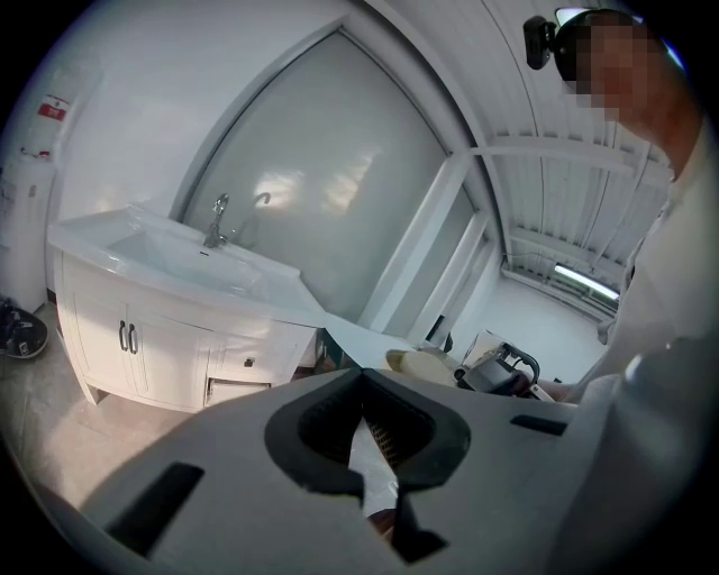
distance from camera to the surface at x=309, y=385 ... 84 mm
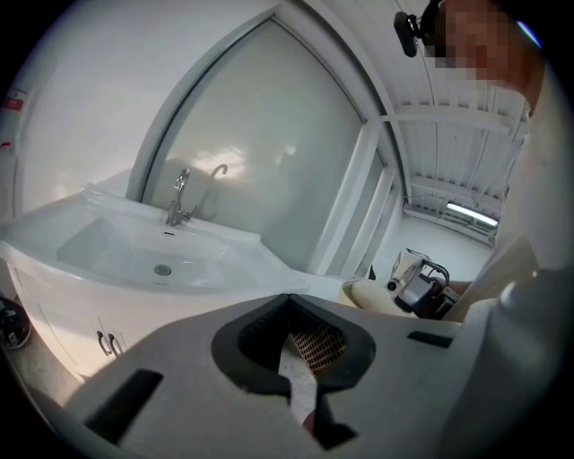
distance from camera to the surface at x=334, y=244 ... 1474 mm
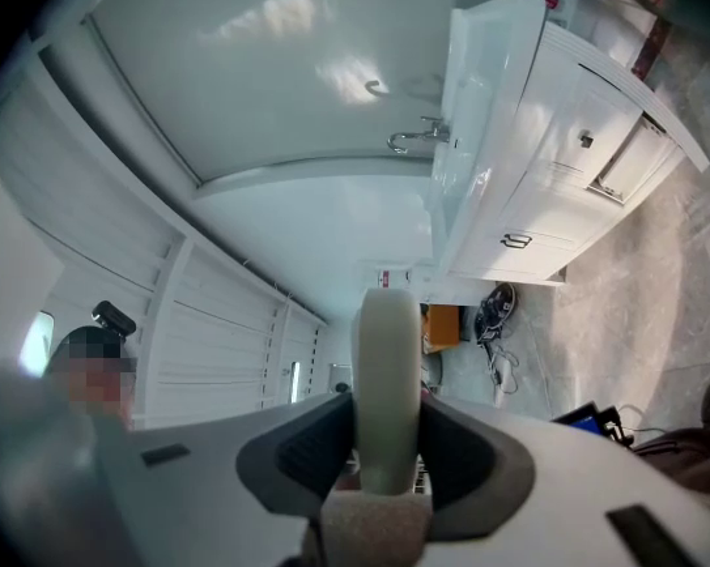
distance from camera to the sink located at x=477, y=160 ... 380 mm
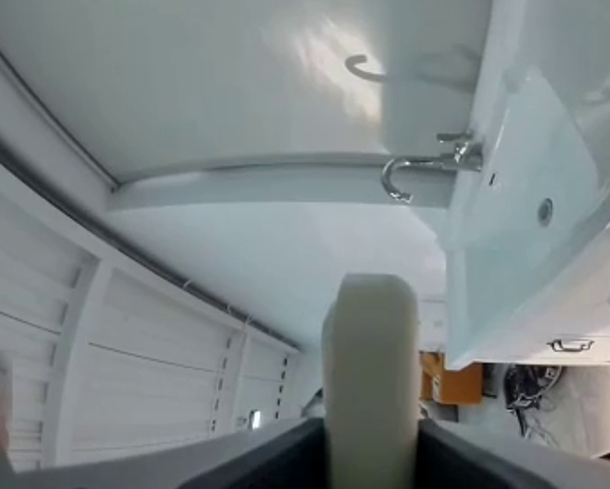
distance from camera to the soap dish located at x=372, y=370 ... 86 mm
